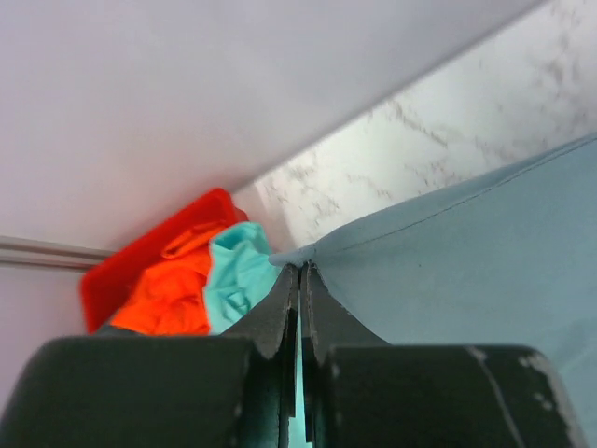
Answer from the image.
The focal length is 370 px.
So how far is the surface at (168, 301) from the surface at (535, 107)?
approximately 0.54 metres

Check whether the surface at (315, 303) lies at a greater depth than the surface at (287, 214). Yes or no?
no

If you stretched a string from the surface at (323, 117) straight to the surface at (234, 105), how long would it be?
approximately 0.13 metres

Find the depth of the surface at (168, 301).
approximately 0.52 metres

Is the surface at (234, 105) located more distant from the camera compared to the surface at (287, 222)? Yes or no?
no

